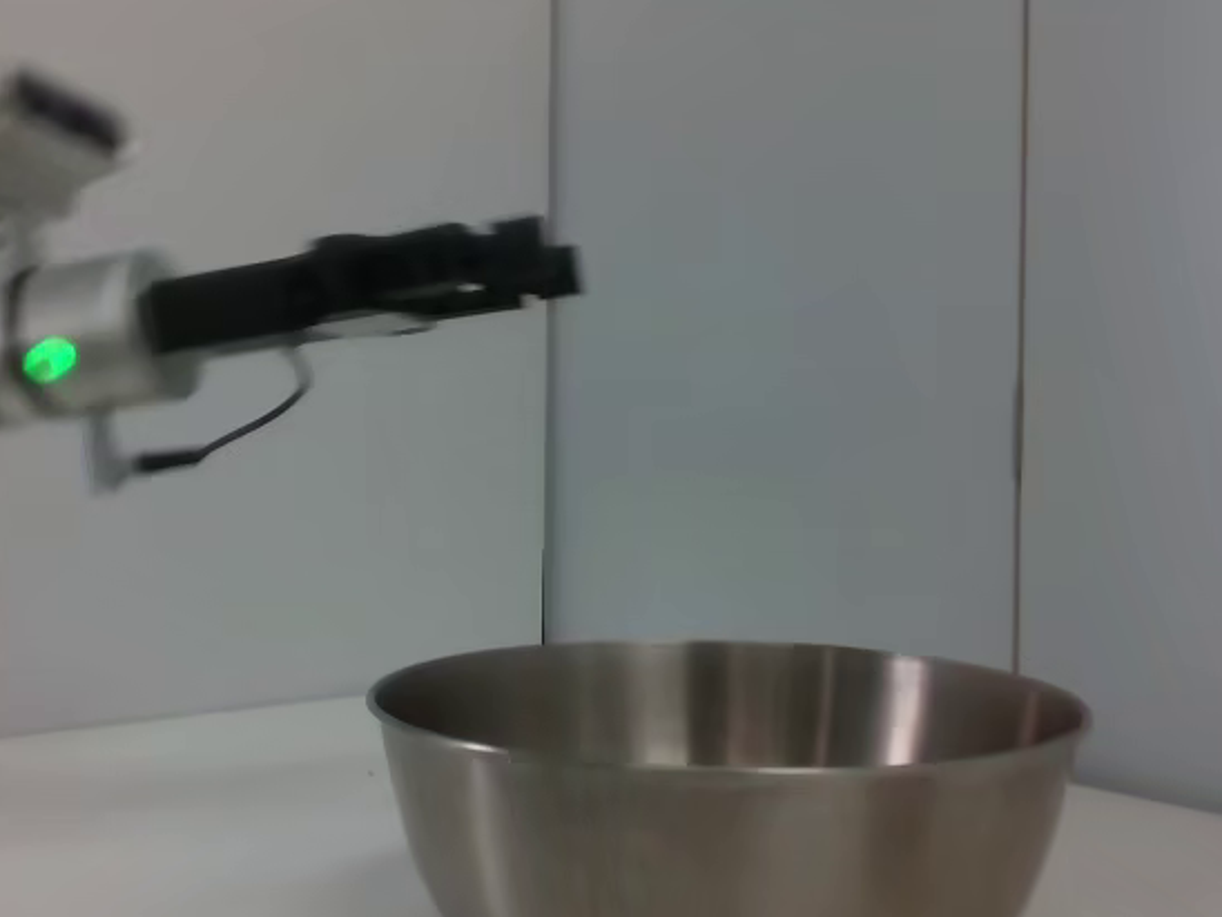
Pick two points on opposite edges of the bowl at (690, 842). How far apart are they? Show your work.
Real span ≈ 18.8 cm
Opposite edges: (409, 844), (1049, 844)
Apparent span = 1049 − 409 = 640 px
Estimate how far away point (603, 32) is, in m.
0.945
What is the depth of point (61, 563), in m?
0.817
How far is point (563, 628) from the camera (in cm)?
100.9
